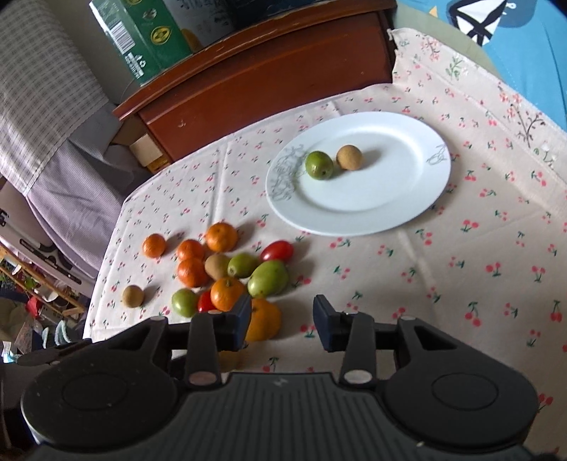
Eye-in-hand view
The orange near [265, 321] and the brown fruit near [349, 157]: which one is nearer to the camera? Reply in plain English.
Of the two, the orange near [265, 321] and the brown fruit near [349, 157], the one nearest the camera is the orange.
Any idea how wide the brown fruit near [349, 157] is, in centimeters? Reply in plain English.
For the brown fruit near [349, 157], the width is 2.9 centimeters.
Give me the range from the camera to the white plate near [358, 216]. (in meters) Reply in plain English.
From the viewpoint of this photo, the white plate near [358, 216] is 0.225 meters away.
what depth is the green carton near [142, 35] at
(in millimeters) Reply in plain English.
The distance from the camera to the green carton near [142, 35] is 266 millimeters.
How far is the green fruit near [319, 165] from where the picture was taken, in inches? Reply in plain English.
The green fruit near [319, 165] appears at a camera distance of 10.4 inches.
